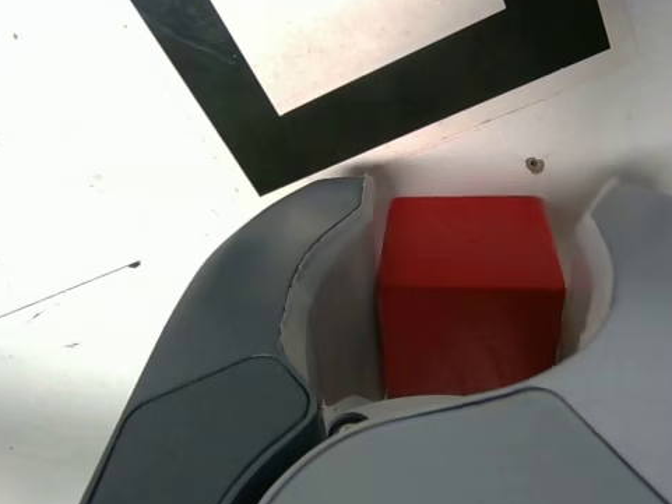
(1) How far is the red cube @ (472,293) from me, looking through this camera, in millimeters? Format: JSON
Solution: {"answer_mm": 113}
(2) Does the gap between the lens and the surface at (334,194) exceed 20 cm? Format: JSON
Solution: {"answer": false}
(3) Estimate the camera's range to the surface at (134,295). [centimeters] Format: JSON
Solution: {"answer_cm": 18.8}
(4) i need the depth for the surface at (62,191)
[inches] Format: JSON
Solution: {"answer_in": 6.6}
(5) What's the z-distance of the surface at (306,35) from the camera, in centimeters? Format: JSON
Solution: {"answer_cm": 12.9}
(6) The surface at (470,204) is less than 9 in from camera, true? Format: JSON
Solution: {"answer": true}
